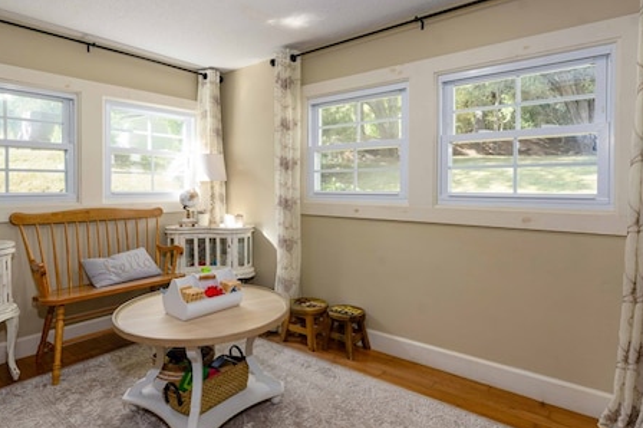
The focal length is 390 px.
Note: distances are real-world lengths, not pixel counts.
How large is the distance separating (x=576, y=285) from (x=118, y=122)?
11.9 feet

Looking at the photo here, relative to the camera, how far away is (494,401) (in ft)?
7.94

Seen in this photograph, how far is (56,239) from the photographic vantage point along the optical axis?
9.50 feet

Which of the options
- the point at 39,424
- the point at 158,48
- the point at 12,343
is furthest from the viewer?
the point at 158,48

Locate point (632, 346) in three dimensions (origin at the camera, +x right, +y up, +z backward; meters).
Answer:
(1.52, -0.64, -2.07)

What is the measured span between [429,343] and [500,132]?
1521mm

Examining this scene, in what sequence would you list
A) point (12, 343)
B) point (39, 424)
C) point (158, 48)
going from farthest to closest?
1. point (158, 48)
2. point (12, 343)
3. point (39, 424)

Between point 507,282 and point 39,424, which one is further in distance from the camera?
point 507,282

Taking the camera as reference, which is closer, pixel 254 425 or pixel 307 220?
pixel 254 425

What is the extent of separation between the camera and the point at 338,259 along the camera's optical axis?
10.7 ft

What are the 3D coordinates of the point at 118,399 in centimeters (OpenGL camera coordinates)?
(-120, -109, -227)

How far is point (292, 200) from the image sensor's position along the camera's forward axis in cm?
332

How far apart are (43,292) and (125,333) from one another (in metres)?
1.13

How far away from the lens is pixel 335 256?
328 centimetres

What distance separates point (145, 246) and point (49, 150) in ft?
3.72

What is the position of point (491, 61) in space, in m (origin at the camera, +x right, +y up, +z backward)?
(1.07, 0.98, -2.47)

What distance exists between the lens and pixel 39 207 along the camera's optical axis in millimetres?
2828

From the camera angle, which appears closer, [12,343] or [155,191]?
[12,343]

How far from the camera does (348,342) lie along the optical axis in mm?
2913

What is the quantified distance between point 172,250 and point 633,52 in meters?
3.31

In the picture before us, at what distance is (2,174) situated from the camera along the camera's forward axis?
2.69 m

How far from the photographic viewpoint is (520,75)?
248 centimetres

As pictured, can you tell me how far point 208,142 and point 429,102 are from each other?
217 cm
